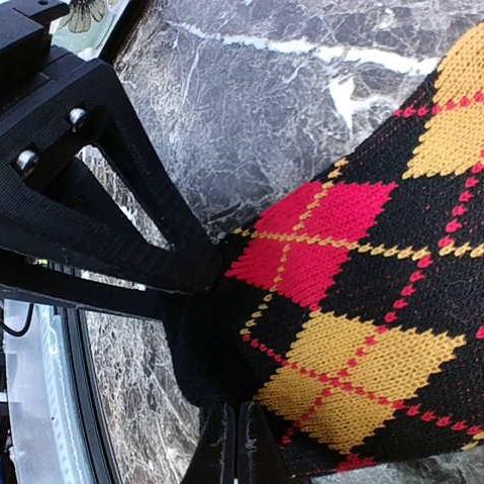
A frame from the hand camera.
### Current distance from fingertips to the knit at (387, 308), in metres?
About 0.055 metres.

